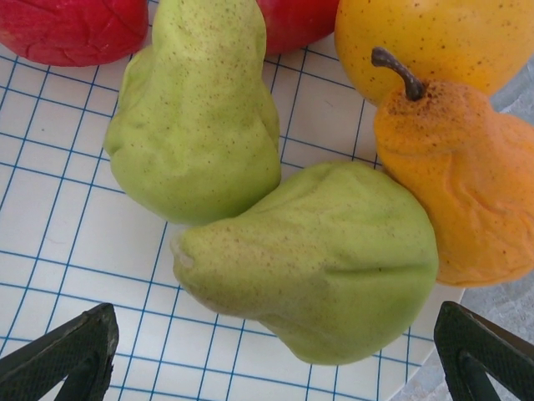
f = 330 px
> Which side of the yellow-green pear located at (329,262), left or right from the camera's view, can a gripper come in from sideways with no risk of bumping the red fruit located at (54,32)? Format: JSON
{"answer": "right"}
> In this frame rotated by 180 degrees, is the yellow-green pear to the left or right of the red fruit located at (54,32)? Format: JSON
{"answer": "left"}
